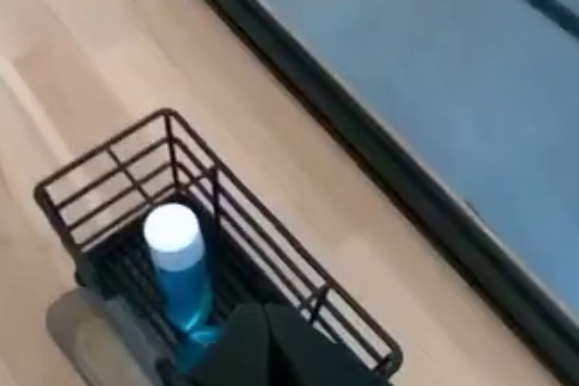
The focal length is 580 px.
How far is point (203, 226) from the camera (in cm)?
34.4
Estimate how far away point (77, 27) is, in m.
0.42
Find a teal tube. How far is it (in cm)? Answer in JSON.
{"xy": [180, 280], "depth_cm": 25.5}
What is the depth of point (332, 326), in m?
0.32
